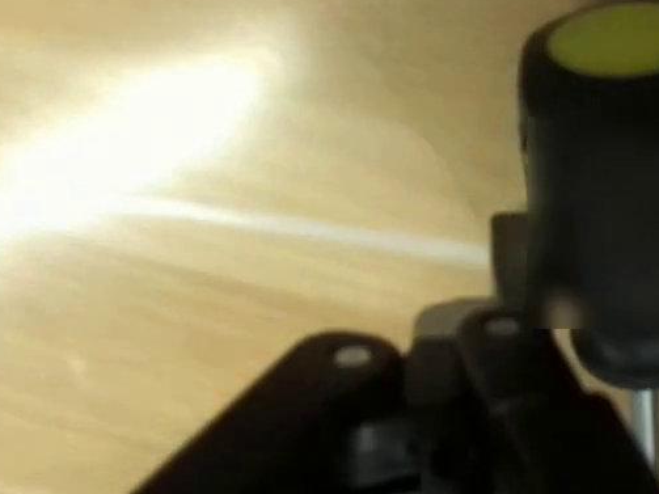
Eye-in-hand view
1. Which is the far one, the surface at [350, 232] or the surface at [401, 417]?
The surface at [350, 232] sits farther back.
2. Which sits in front relative to the camera, the surface at [577, 465] or the surface at [405, 195]?
The surface at [577, 465], it seems.
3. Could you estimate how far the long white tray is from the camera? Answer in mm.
I can't see the long white tray here.
4. Locate the screwdriver and estimate the distance from the camera (mm).
[638, 189], 126 mm
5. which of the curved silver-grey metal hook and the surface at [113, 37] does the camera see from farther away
This image doesn't seem to have a curved silver-grey metal hook in it.
